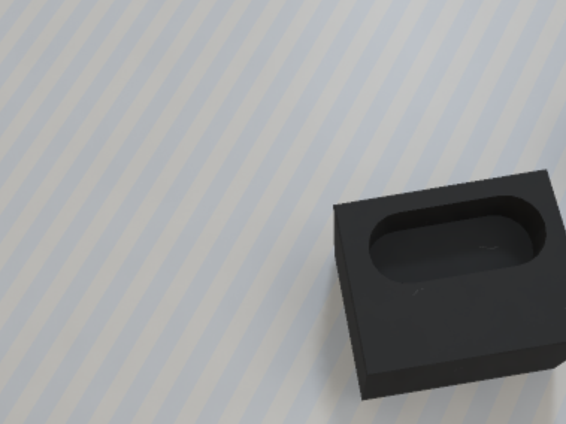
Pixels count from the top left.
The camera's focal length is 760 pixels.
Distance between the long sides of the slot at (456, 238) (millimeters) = 21 mm
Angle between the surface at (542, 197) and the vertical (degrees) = 90 degrees
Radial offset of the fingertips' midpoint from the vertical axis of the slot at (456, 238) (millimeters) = 101 mm
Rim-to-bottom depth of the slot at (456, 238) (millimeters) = 16 mm
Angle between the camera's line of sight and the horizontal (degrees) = 68 degrees
